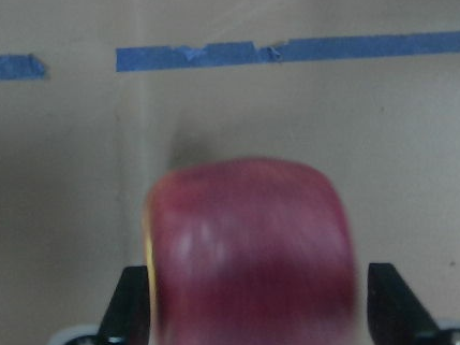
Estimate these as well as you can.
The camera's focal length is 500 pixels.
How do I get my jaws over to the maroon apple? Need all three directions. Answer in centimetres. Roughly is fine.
Left by 0 cm / up by 0 cm / forward by 2 cm
